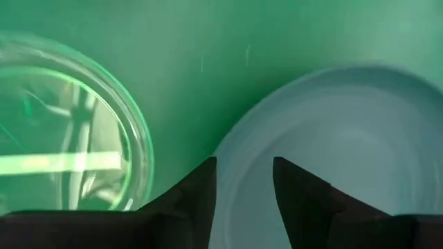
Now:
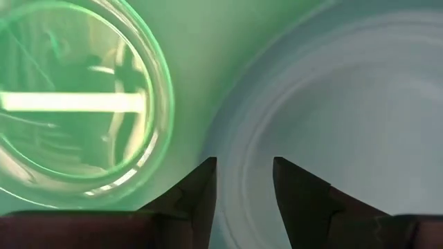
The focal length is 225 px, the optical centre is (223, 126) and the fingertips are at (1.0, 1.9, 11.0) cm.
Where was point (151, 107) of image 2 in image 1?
[128, 167]
